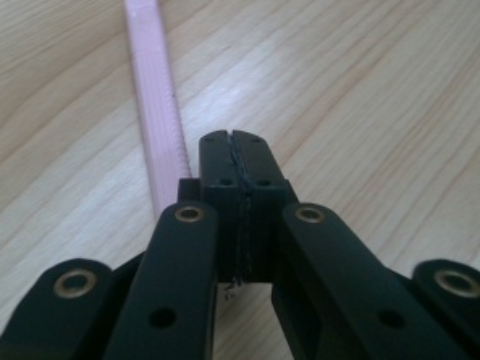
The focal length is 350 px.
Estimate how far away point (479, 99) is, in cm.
14.2
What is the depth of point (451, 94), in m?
0.141
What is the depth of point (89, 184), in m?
0.108
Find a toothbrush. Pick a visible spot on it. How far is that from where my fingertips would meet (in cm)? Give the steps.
Where the fingertips would meet: at (238, 172), depth ~ 11.2 cm
Toothbrush: at (154, 110), depth ~ 11.6 cm
Forward = object depth - fingertip depth = 11.6 - 11.2 = 0.4 cm
Right of the fingertips ~ -2.7 cm
Down from the fingertips ~ -2.0 cm
Straight-line distance = sqrt(forward**2 + right**2 + down**2) = sqrt(0.4**2 + (-2.7)**2 + (-2.0)**2) = 3.4 cm
